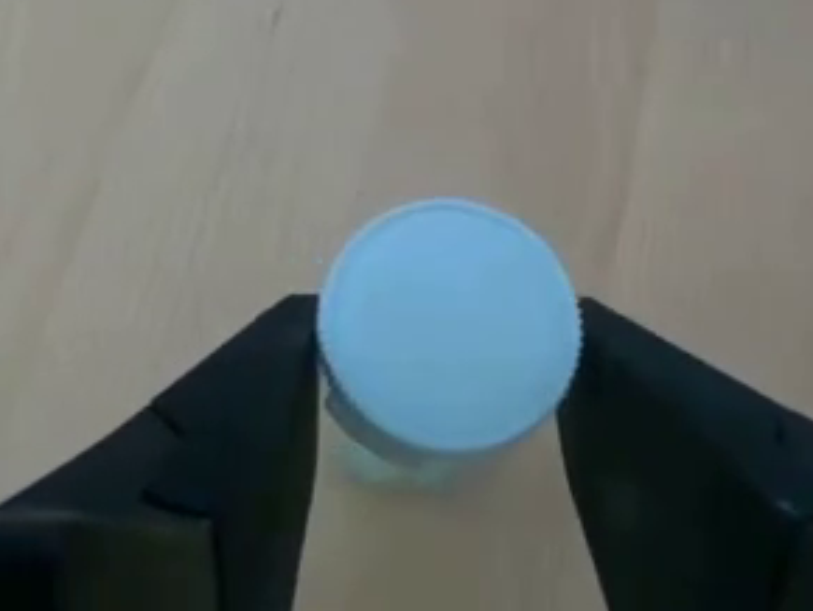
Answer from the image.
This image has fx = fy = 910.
**Question:** Before I do anything, I need to know how wide the white-capped bottle is. Answer in centimeters.
**Answer:** 2.7

**Question:** From where this photo was taken, how far away is the white-capped bottle in centimeters?
**Answer:** 9.3

